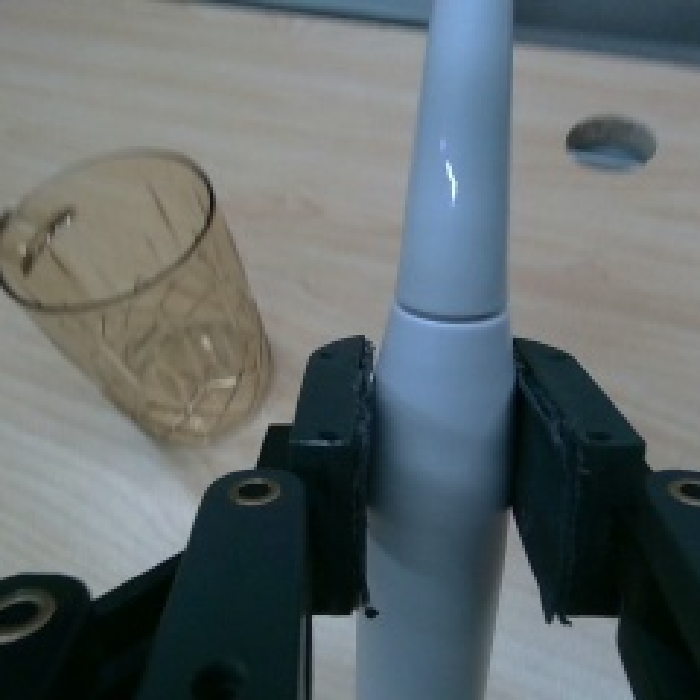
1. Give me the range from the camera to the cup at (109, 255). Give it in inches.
Around 10.5 inches.
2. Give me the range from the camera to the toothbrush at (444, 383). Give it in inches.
Around 3.4 inches.
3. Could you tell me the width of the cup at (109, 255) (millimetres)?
Just about 73 millimetres.
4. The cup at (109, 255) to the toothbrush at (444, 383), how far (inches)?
approx 8.8 inches
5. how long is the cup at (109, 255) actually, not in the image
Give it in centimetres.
Maybe 11.7 centimetres.
